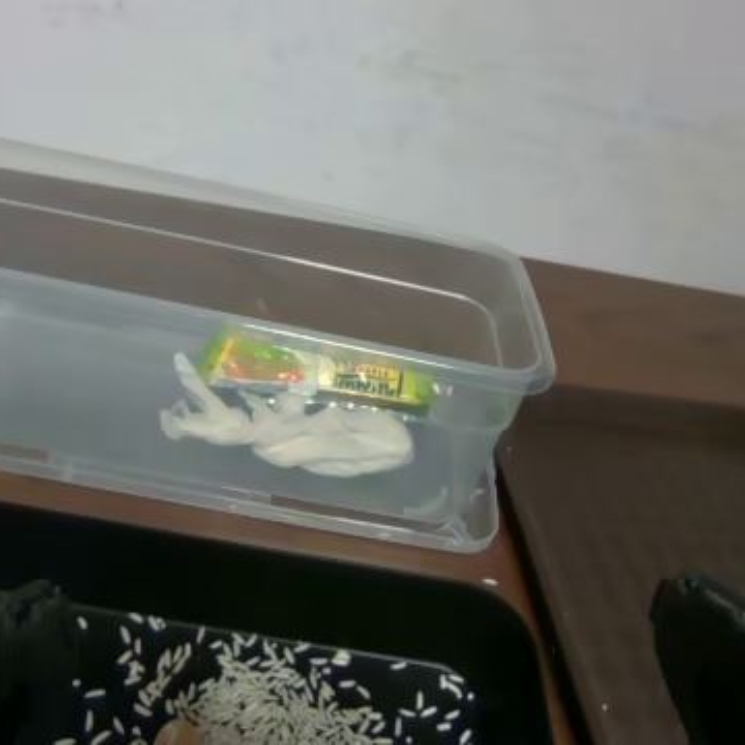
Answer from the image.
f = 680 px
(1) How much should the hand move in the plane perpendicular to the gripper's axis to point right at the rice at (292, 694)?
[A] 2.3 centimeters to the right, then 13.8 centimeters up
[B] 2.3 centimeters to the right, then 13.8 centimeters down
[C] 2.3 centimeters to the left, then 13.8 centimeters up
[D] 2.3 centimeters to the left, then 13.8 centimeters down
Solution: [D]
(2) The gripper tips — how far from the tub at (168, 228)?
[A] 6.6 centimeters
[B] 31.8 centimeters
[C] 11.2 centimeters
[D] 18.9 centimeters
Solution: [B]
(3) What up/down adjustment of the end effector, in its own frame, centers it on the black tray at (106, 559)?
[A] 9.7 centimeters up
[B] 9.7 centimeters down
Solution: [B]
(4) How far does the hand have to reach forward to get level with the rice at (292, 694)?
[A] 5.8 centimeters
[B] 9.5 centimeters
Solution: [B]
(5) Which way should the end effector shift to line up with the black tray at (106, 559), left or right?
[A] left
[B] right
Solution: [A]
